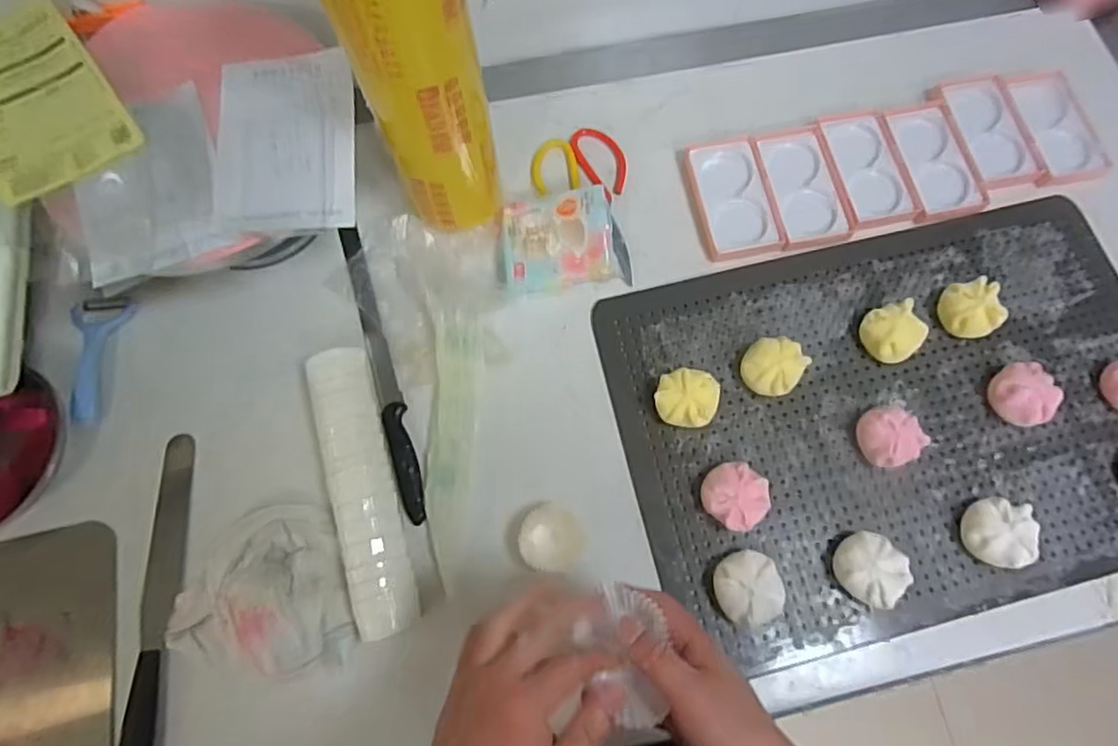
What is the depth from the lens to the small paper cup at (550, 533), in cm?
64.9
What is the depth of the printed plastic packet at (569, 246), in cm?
73.7
